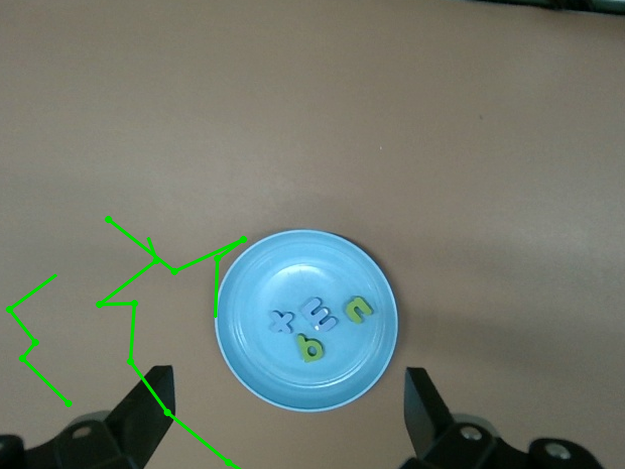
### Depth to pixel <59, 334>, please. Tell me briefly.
Roughly 0.481 m.

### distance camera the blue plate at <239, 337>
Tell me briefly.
Maybe 0.442 m.

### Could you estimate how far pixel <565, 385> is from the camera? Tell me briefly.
The depth is 0.413 m.

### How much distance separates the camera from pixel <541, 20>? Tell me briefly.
Approximately 0.404 m.

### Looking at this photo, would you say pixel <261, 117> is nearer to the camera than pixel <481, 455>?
no

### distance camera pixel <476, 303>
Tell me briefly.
The depth is 0.421 m.

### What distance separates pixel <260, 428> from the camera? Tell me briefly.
Around 0.455 m.

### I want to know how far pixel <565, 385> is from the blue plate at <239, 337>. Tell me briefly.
That's roughly 0.360 m.

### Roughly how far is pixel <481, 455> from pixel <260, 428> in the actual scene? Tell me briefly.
About 0.413 m.

